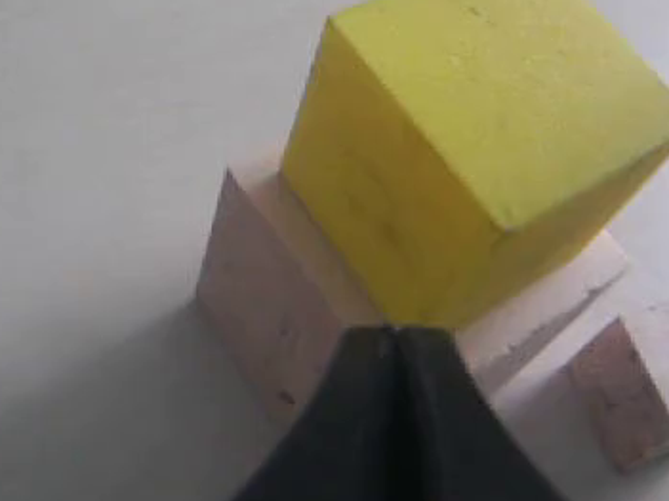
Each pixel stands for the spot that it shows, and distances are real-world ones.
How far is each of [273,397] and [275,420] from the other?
0.034 feet

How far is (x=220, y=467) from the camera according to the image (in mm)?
282

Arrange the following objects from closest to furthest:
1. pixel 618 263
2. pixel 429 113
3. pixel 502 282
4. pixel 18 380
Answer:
pixel 429 113
pixel 502 282
pixel 618 263
pixel 18 380

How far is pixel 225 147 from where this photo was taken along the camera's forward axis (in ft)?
1.096

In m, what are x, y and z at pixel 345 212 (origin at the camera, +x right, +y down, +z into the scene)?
(0.003, -0.009, 0.217)

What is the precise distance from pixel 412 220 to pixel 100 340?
133 millimetres

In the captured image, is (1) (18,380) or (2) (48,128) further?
(2) (48,128)

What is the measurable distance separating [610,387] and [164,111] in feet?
0.586

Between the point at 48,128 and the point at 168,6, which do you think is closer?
the point at 48,128

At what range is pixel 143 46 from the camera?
346mm

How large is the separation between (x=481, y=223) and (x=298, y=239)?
0.064m

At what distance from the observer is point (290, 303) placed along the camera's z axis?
9.59 inches

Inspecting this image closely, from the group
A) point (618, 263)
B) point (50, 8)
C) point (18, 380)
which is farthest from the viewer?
point (50, 8)

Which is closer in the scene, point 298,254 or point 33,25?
point 298,254

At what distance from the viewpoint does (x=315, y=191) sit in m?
0.225

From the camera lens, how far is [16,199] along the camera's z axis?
307 millimetres

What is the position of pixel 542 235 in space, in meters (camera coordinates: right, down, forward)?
(0.043, -0.003, 0.193)

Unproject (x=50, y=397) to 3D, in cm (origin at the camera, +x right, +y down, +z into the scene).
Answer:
(-8.0, 4.1, 28.1)

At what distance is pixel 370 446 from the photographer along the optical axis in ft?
0.293

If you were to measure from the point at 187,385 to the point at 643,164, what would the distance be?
157 mm

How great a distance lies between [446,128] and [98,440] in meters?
0.153

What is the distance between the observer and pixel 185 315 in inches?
11.85

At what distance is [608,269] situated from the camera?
24.8 centimetres
